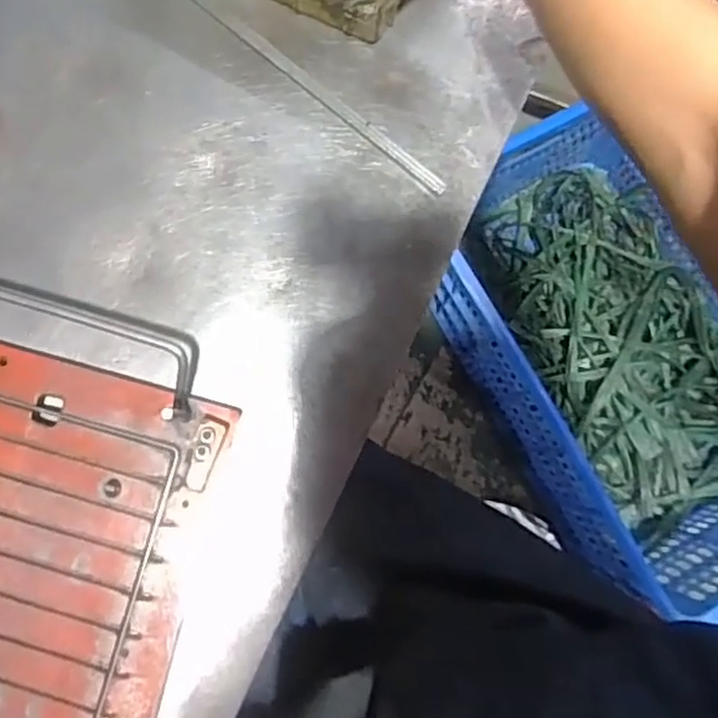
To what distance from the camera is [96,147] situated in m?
0.444

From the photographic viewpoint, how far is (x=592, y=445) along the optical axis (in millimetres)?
1104

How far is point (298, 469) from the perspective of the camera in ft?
1.469

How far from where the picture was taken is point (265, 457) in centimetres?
44.6

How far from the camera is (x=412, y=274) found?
45.5 cm

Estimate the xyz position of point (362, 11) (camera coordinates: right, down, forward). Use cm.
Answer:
(0.2, -23.6, 41.7)

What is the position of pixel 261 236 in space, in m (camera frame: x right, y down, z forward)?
(-0.068, -0.089, 0.452)

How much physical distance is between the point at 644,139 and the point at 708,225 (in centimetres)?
5.2

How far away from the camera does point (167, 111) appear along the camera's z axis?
0.448 meters

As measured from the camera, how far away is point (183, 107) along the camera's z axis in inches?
17.65

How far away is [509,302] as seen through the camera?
1126mm

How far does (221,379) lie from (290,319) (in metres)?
0.059

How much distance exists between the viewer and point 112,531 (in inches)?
16.62

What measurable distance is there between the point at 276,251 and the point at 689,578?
729mm

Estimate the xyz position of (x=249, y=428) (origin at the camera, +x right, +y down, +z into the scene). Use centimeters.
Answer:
(-7.2, 3.6, 44.4)

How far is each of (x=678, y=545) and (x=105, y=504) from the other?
85.1 cm

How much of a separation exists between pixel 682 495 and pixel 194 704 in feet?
2.846
